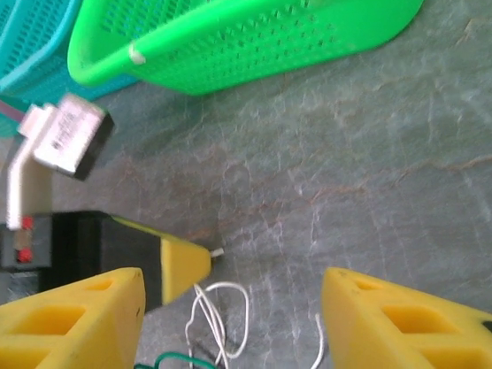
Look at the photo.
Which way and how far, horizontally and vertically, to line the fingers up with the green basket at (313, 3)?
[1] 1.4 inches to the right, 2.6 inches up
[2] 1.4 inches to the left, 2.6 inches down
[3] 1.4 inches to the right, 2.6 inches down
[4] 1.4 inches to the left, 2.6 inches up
1
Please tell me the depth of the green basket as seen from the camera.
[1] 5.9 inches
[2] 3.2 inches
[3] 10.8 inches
1
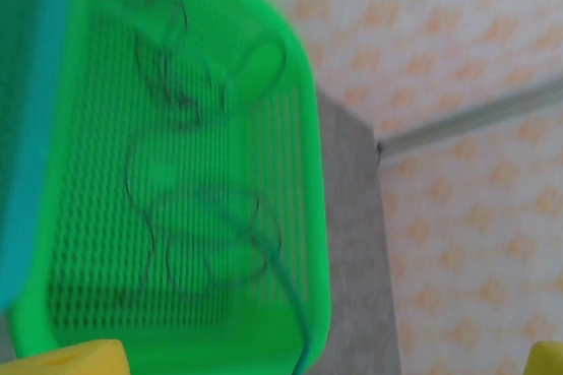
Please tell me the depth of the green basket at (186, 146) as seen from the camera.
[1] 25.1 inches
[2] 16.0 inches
2
